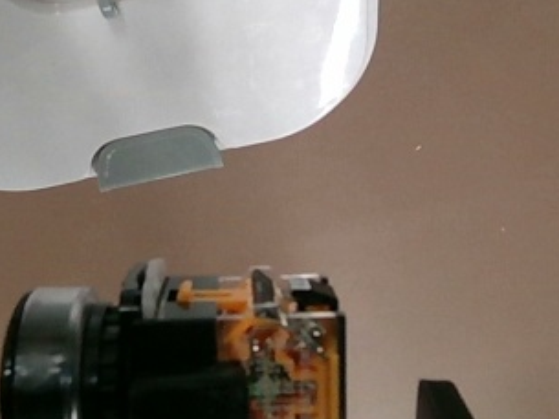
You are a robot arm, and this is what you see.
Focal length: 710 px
Q: the depth at the surface at 504,216?
Options: 14.2 inches | 28.0 inches | 39.3 inches | 20.0 inches
A: 28.0 inches
Q: Less than 8 inches between the lens and the surface at 33,59?
Options: No | Yes
A: No
Q: Camera-to-surface at 248,311 range?
Options: 6.4 inches | 4.5 inches
A: 6.4 inches
